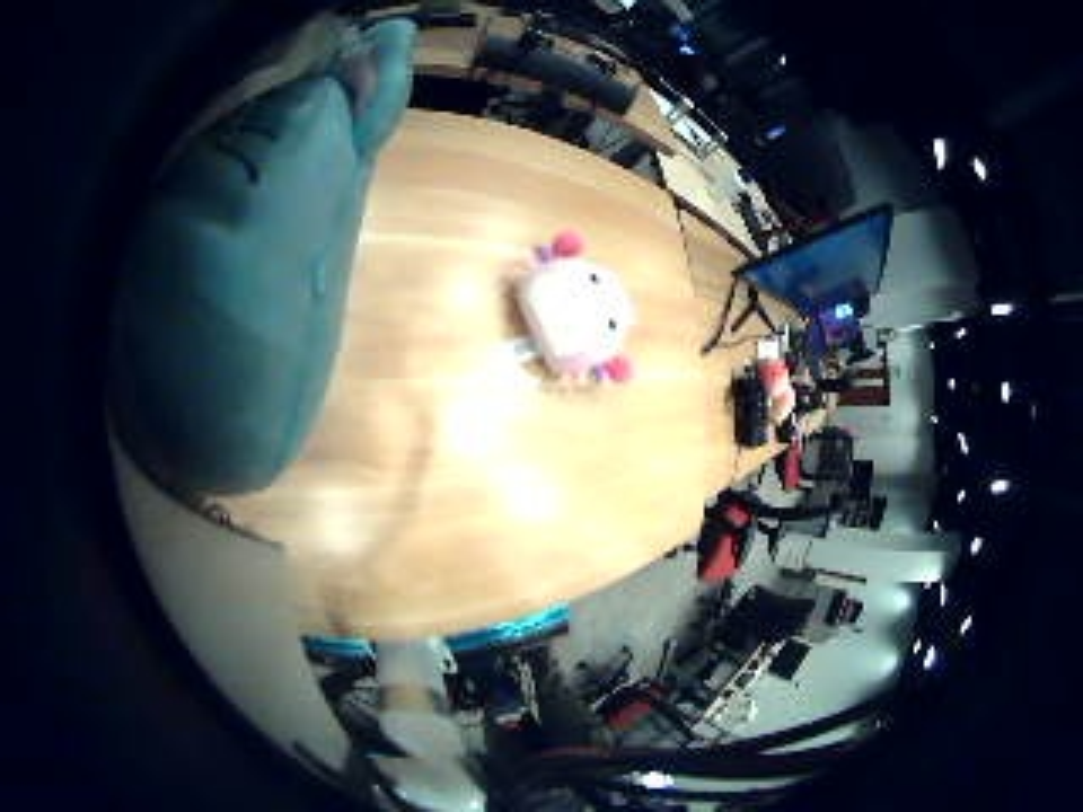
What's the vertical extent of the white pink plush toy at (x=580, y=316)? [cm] It's 9.1 cm tall.
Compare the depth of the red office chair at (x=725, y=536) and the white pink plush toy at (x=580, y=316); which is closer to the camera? The closer one is the white pink plush toy.
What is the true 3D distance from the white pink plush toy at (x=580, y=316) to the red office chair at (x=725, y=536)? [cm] My estimate is 123.4 cm.
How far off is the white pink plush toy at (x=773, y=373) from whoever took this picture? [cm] I'd say 61.3 cm.
